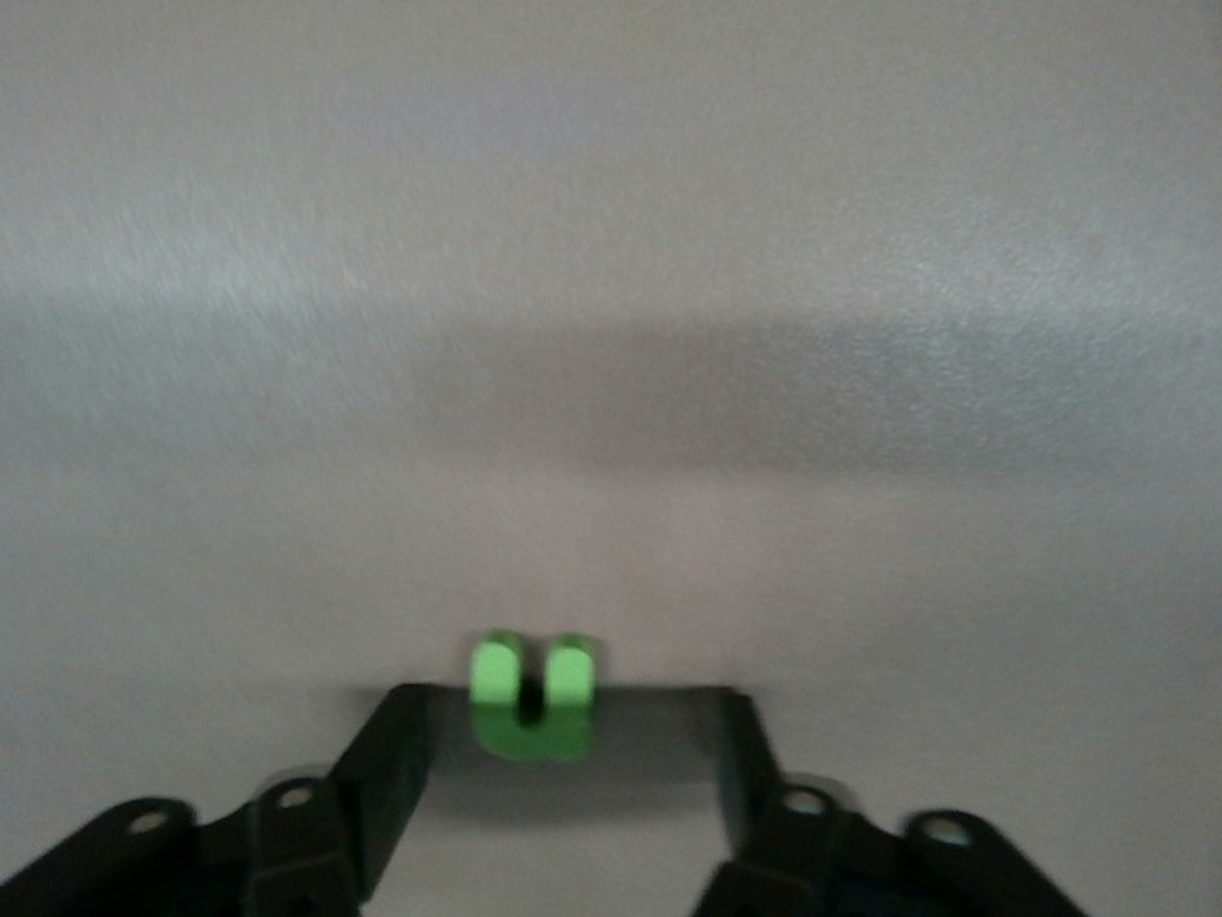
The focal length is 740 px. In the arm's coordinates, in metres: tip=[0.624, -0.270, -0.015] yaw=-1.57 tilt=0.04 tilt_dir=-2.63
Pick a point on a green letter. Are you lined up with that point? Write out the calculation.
Green letter: pixel (533, 738)
Going straight down, the gripper lands at: (570, 746)
Gap right in the picture ≈ -0.006 m
Gap up in the picture ≈ 0.012 m
Picture right, in the arm's axes = (cos(yaw), sin(yaw)) = (cos(-1.57), sin(-1.57)) = (0.001, -1.000)
Picture up, in the arm's axes = (-sin(yaw), cos(yaw)) = (1.000, 0.001)
Move = gap right * picture right + gap up * picture up = -0.006 * (0.001, -1.000) + 0.012 * (1.000, 0.001) = (0.012, 0.006) m
Target = tip + move = (0.624, -0.270) + (0.012, 0.006) = (0.636, -0.264) m
Distance to move = sqrt(0.012^2 + 0.006^2) = 0.013 m
Lined up (within 0.02 m)? 0.013 < 0.02, so yes
